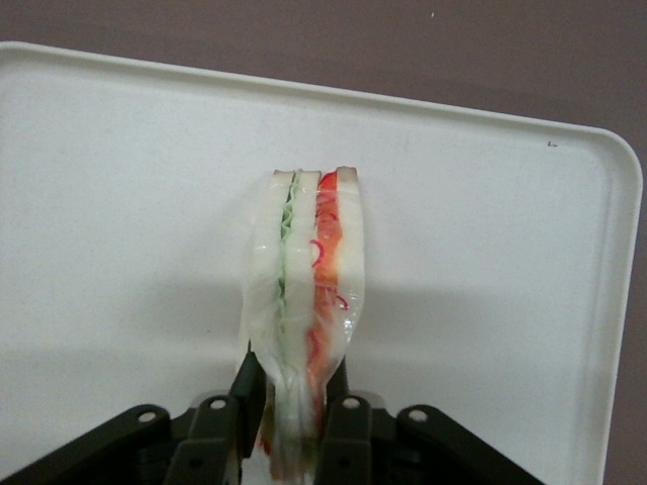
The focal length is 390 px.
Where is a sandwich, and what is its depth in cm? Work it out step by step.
Pixel: (304, 293)
Edges: (241, 318), (354, 328)
Size in pixels = sqrt((354 - 241)^2 + (328 - 318)^2) = 113 px
Actual size ≈ 4.2 cm
Depth = focal length * actual size / size in pixels = 390 * 4.2 / 113 = 14.5 cm
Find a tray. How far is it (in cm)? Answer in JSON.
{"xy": [122, 223], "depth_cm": 20.7}
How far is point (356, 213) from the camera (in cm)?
17.0
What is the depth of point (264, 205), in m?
0.176
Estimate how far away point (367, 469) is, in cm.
8.4
